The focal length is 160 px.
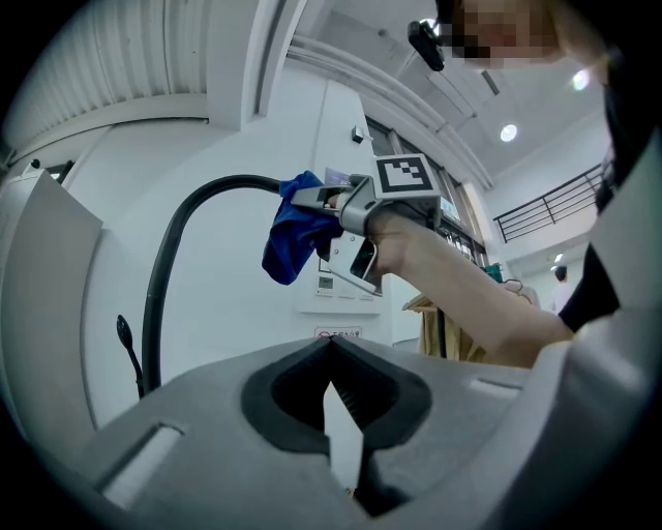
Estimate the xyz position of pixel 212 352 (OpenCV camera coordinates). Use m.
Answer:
(-0.457, 0.347, 0.469)

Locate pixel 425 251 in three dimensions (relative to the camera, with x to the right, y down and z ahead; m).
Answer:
(0.096, -0.012, 0.144)

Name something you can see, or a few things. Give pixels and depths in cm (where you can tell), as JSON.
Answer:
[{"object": "cloth", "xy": [292, 241], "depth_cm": 20.8}, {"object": "pole", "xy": [160, 277]}]

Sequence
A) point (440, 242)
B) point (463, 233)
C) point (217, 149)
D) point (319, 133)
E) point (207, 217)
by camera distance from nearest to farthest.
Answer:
point (440, 242) < point (207, 217) < point (217, 149) < point (319, 133) < point (463, 233)

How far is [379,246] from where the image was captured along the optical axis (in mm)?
161

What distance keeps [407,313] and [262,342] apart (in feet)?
3.449

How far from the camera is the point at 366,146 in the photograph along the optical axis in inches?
46.14

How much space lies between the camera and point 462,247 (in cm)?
216.9

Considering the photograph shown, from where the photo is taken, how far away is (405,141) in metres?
2.521

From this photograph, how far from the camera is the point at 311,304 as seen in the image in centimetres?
64.7

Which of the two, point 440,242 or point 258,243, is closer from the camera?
point 440,242

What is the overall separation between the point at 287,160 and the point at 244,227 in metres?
0.492

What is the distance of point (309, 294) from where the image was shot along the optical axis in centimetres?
65.4

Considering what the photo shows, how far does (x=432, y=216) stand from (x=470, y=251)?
3.280 meters

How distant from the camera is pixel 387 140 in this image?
7.815 ft

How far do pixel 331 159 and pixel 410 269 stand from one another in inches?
41.69

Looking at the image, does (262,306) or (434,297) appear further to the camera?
(262,306)

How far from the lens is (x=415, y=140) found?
2.484 meters
